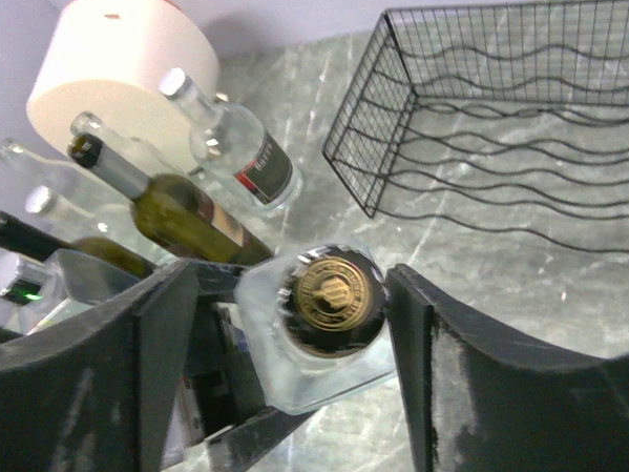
[request] On the horizontal interval spanning the centers of the dark bottle at (332, 293) and the wine bottle at (181, 219), which end, left or right, is the dark bottle at (332, 293) at?
[reply] right
[request] Would shifting the dark bottle at (332, 293) a little to the left in the picture bring it closer to the wine bottle at (181, 219) there?
[reply] yes
